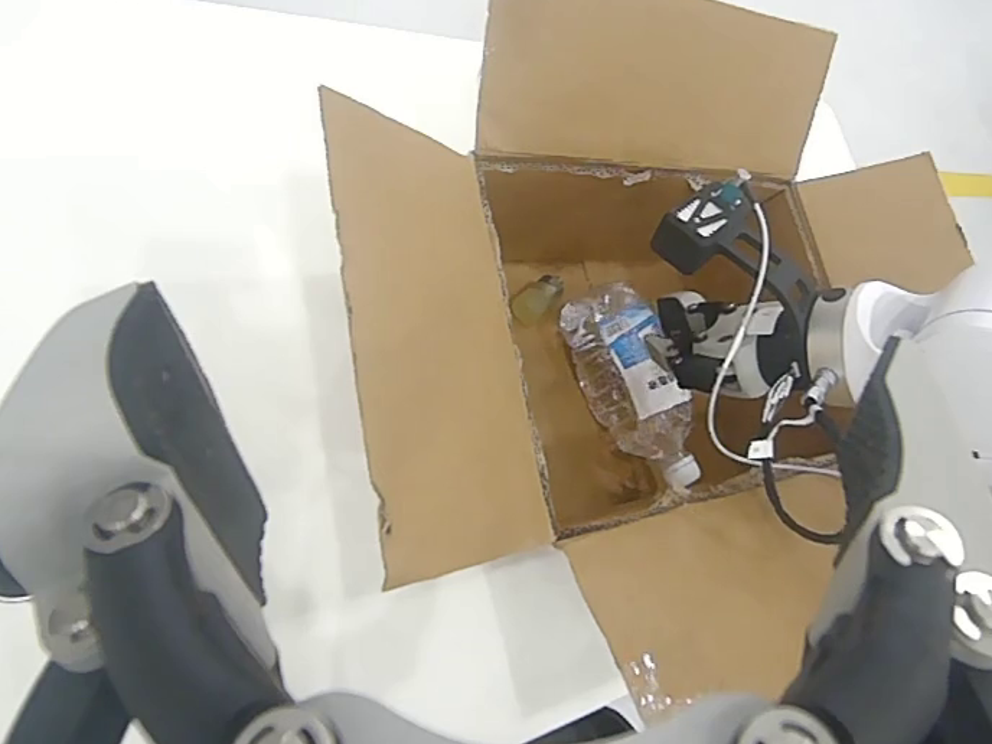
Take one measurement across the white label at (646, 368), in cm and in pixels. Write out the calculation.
True size ~ 8.4 cm
Endpoints: (621, 314), (665, 408)
Apparent size = sqrt((665 - 621)**2 + (408 - 314)**2) = 104 px
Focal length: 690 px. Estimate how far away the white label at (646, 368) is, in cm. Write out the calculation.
Depth = focal length * true size / apparent size = 690 * 8.4 / 104 = 55.7 cm
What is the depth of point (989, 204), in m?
2.645
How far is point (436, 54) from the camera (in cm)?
64.6
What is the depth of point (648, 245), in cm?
64.1
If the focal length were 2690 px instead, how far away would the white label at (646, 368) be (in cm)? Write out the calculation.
Depth = focal length * true size / apparent size = 2690 * 8.4 / 104 = 217.3 cm
